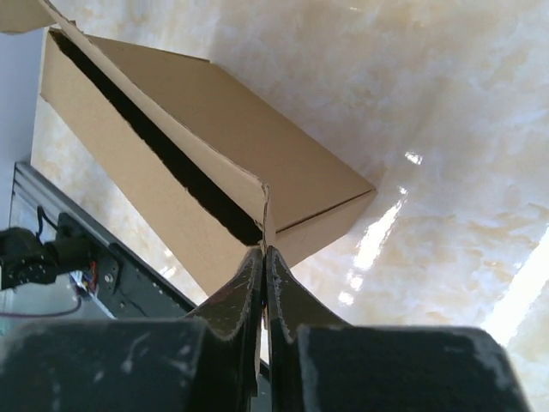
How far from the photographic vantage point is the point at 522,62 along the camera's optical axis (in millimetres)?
261

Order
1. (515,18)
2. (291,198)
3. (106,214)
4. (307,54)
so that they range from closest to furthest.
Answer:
(291,198)
(515,18)
(307,54)
(106,214)

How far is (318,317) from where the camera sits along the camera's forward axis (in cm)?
7.6

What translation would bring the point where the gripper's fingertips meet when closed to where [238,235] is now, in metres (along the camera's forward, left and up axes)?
(0.031, 0.016, 0.006)

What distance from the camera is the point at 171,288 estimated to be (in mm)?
516

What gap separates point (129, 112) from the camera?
23.6 centimetres

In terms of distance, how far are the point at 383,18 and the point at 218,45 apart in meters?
0.20

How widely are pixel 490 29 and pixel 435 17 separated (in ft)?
0.15

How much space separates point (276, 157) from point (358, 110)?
11.8 centimetres

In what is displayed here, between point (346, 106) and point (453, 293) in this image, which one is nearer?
point (453, 293)

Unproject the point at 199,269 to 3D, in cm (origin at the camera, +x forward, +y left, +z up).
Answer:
(20.8, 4.6, -3.8)

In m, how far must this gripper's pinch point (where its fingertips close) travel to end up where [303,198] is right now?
0.09

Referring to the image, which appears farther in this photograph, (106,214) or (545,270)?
(106,214)

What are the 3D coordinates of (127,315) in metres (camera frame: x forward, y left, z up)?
(0.567, 0.250, -0.181)

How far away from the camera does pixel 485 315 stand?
29.4 centimetres

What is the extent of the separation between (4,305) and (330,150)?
0.88 meters

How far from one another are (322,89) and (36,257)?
0.48 m

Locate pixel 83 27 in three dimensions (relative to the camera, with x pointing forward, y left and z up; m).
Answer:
(0.554, 0.318, 0.303)

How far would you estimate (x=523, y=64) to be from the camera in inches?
10.26

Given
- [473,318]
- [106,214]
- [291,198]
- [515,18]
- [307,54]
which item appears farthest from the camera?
[106,214]

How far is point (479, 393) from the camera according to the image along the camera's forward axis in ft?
0.10

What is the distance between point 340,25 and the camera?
0.33 m

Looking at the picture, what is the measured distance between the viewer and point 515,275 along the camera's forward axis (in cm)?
27.9

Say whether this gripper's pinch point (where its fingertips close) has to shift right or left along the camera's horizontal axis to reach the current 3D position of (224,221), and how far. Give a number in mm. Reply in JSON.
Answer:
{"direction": "left", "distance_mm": 24}

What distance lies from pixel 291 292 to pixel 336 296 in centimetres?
29.1

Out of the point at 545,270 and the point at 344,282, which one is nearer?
the point at 545,270

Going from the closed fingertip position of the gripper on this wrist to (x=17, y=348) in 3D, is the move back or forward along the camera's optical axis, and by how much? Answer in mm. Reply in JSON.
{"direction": "back", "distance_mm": 116}
